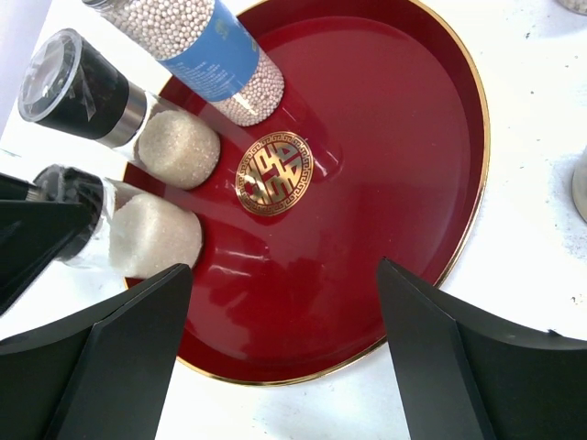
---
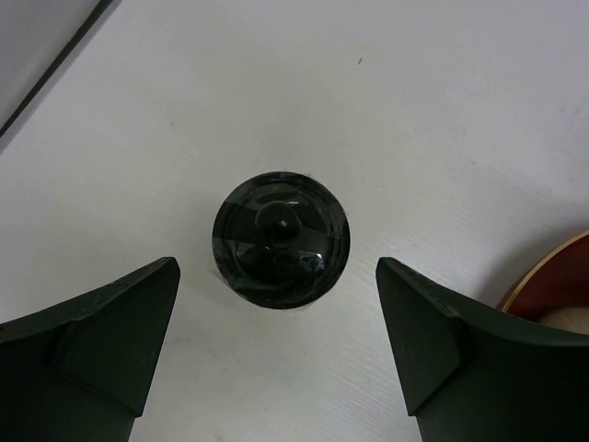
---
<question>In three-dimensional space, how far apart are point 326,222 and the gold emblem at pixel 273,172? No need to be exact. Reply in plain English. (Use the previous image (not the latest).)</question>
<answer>Straight-line distance, point 326,222 to the gold emblem at pixel 273,172: 6 cm.</answer>
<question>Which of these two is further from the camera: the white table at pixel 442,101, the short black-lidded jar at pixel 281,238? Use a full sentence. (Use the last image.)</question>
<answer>Depth comparison of the white table at pixel 442,101 and the short black-lidded jar at pixel 281,238: the farther is the white table.</answer>
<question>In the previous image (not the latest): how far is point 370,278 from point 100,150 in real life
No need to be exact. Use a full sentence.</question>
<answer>The actual distance between point 100,150 and point 370,278 is close to 35 cm.</answer>
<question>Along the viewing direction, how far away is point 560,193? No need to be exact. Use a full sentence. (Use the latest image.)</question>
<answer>The distance from the camera to point 560,193 is 27 cm.</answer>
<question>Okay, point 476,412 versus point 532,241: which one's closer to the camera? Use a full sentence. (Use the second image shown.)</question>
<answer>Of point 476,412 and point 532,241, the lower depth value goes to point 476,412.</answer>
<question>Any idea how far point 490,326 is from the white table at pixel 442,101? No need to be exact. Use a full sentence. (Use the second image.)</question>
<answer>The straight-line distance between point 490,326 and the white table at pixel 442,101 is 26 cm.</answer>
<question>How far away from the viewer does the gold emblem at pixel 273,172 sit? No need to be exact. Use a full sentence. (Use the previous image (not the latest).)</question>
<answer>The distance from the camera to the gold emblem at pixel 273,172 is 28 cm.</answer>
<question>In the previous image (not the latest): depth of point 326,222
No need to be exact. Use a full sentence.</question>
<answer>The depth of point 326,222 is 25 cm.</answer>
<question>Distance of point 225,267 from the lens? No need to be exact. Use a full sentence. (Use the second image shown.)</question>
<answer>Relative to the camera, point 225,267 sits at a depth of 15 cm.</answer>
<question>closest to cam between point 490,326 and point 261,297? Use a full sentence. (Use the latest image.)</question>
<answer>Of point 261,297 and point 490,326, the one nearer the lens is point 490,326.</answer>
